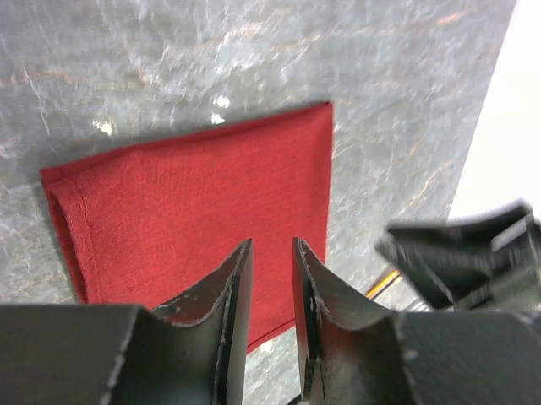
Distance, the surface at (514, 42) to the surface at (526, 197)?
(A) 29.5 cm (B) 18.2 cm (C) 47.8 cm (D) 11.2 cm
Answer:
(A) 29.5 cm
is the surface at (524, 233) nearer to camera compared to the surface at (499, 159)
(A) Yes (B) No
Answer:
(A) Yes
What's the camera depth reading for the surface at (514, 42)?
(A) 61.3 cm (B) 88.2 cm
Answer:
(A) 61.3 cm
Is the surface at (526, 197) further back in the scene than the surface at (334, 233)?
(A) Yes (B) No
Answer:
(A) Yes
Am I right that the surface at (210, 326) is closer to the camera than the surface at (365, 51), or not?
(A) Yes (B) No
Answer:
(A) Yes
